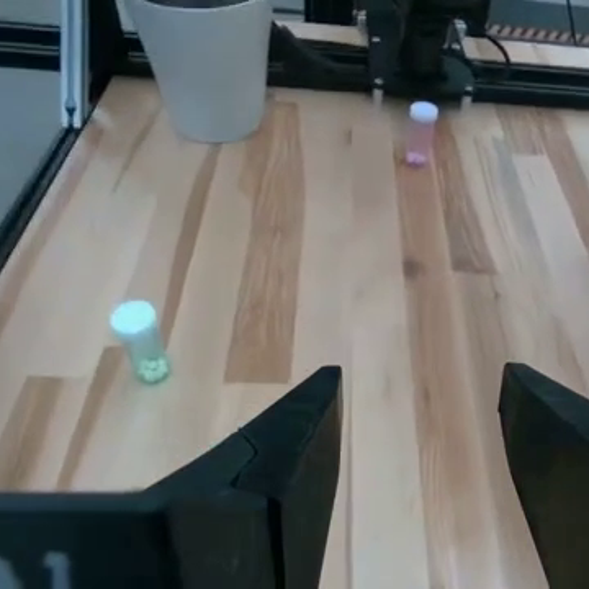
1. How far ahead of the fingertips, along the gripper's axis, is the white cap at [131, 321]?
~19.7 cm
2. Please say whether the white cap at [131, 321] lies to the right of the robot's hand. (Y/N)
N
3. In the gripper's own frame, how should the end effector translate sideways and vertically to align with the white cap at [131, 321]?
15.6 cm to the left; 7.0 cm down
